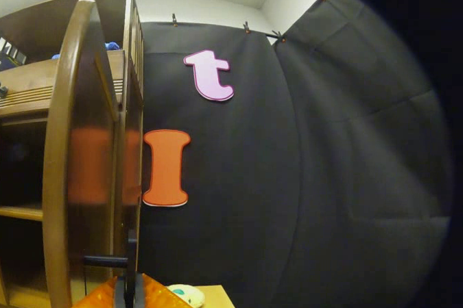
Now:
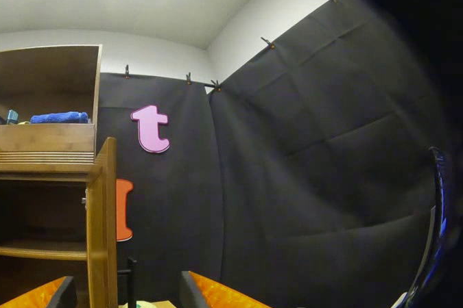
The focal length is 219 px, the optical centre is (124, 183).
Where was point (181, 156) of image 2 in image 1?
[248, 106]
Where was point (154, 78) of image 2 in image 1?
[207, 25]
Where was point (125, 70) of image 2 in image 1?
[172, 18]
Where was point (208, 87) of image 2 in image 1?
[270, 38]
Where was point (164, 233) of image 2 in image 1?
[227, 200]
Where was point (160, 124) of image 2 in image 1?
[220, 70]
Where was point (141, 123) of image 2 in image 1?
[197, 68]
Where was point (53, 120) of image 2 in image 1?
hidden
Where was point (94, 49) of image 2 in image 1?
out of view
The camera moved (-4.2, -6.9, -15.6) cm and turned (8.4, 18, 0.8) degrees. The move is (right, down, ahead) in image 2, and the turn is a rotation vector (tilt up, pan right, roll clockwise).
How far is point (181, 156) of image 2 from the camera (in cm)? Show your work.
Match in image 1: (248, 106)
Lens distortion: too large to triangulate
Estimated depth ≈ 90.8 cm
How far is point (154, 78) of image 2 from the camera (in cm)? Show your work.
Match in image 1: (207, 25)
Lens distortion: too large to triangulate
Estimated depth ≈ 101.0 cm
